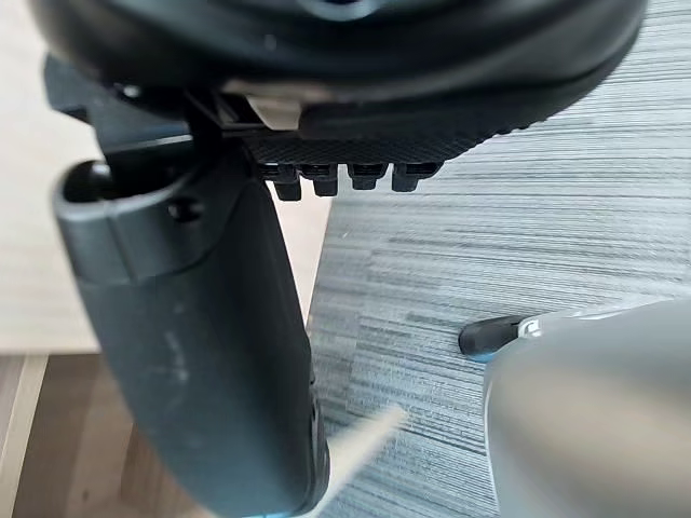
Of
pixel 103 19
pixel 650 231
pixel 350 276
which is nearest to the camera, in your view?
pixel 103 19

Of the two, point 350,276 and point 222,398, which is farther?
point 350,276

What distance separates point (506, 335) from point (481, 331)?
40mm

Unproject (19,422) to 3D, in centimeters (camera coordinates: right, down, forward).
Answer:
(-29.3, 14.3, 28.1)

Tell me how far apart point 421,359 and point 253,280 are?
0.576 metres

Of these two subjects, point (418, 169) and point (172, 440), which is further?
point (418, 169)

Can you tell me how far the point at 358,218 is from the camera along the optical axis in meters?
0.695

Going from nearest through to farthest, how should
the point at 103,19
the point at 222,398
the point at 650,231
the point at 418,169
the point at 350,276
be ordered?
1. the point at 103,19
2. the point at 222,398
3. the point at 418,169
4. the point at 650,231
5. the point at 350,276

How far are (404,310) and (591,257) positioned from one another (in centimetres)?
31.4

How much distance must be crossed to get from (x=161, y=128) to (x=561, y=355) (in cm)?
15.2

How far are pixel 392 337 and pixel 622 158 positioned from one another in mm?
487

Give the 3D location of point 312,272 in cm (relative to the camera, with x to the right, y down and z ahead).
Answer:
(-8.3, 2.3, 69.8)

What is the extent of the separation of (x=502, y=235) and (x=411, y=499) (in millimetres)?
479

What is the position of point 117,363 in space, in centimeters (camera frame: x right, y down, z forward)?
(-4.1, 1.8, 5.8)

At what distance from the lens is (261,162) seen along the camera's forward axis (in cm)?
8.0

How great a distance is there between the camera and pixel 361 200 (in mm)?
702

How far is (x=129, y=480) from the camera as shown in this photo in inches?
23.94

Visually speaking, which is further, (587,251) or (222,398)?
(587,251)

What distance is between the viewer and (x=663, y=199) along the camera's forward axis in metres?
0.496

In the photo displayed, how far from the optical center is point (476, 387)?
0.547 m

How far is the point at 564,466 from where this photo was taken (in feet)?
0.466

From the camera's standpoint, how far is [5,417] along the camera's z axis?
271 mm

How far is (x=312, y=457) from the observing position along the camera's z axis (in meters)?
0.086
